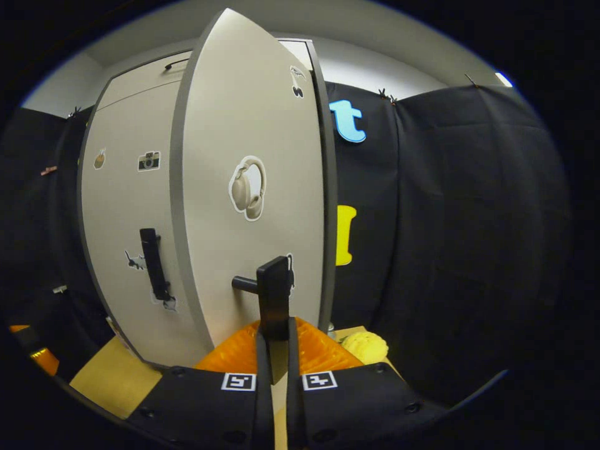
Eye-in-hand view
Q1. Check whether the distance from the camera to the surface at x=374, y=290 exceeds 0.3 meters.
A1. Yes

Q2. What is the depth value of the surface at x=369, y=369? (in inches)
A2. Approximately 2.3 inches

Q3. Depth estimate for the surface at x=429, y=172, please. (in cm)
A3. Approximately 55.5 centimeters

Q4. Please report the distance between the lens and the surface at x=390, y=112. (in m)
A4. Approximately 0.625 meters

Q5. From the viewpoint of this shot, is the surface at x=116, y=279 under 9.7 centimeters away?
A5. No

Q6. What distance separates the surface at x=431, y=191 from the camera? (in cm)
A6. Approximately 55.8 centimeters

